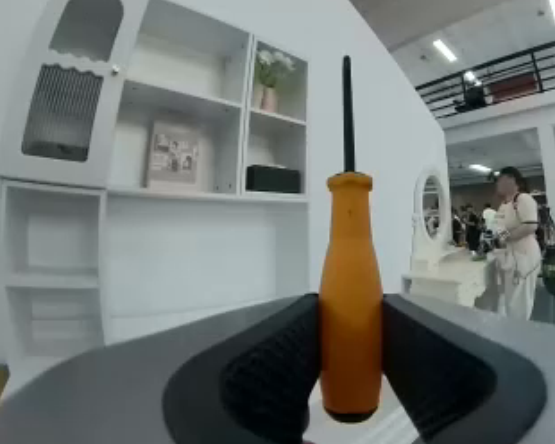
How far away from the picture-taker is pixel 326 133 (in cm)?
139.2

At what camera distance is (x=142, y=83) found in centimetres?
72.4

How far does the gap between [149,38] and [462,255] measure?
2652mm

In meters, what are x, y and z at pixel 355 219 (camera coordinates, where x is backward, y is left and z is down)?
(-0.109, -0.032, -0.001)

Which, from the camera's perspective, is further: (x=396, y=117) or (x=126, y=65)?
(x=396, y=117)

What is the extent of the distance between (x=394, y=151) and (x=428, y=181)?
568 millimetres

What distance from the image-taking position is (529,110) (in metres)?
2.577

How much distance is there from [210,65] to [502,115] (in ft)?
13.684

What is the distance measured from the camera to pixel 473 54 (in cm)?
427.4

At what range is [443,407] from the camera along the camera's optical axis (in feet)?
0.226

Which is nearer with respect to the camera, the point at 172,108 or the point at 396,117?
the point at 172,108

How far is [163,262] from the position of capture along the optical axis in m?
1.018

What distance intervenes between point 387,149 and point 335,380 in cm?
184.2

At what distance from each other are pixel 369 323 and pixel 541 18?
23.277 feet

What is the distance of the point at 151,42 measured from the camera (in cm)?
91.0

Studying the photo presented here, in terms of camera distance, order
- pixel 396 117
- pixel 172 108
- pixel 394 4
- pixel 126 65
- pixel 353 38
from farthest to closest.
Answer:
pixel 394 4 > pixel 396 117 > pixel 353 38 > pixel 172 108 > pixel 126 65

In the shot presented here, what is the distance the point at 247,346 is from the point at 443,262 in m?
2.302

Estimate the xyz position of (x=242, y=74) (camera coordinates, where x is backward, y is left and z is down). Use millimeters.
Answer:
(-906, 147, -529)

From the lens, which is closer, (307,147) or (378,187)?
(307,147)

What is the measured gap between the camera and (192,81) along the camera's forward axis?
1.019m

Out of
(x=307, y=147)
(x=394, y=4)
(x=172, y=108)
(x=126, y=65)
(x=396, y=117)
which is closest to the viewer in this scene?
(x=126, y=65)

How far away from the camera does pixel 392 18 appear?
4056mm

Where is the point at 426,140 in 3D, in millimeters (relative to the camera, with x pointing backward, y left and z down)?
(-2050, -1302, -695)
